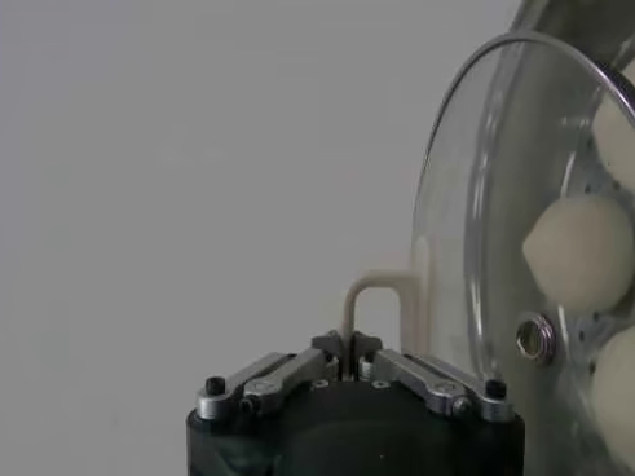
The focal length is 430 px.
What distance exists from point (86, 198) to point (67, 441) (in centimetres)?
31.7

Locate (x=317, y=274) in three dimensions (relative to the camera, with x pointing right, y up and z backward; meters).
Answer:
(0.000, -0.048, -0.555)

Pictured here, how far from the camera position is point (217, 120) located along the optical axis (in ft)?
1.82

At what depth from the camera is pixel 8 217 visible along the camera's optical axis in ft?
1.79

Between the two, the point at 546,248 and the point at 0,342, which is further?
the point at 0,342

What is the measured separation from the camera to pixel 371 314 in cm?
55.5

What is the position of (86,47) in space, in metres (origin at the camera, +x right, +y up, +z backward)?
(-0.301, 0.248, -0.551)

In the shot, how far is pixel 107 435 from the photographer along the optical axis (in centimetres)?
54.9

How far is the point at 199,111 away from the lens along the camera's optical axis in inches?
21.87

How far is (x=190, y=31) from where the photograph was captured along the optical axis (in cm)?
55.9

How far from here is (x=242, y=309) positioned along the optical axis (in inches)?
21.65

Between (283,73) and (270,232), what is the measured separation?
21.2cm

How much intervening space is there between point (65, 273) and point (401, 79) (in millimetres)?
511

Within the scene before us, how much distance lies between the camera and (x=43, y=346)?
54.9 cm

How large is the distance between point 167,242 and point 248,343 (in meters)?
0.17

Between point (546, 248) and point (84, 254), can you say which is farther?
point (84, 254)

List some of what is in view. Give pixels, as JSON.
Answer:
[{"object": "lid", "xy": [459, 258]}]
